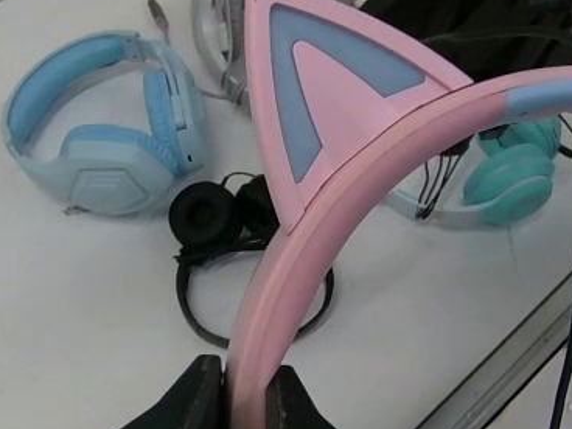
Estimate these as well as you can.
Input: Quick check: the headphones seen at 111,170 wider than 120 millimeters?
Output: Yes.
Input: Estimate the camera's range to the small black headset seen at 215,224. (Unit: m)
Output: About 0.57 meters from the camera.
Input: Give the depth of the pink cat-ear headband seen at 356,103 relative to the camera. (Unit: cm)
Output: It's roughly 13 centimeters from the lens.
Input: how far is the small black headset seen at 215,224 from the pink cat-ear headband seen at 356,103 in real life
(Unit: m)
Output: I get 0.45 meters.
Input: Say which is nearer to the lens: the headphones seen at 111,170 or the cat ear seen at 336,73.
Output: The cat ear is nearer.
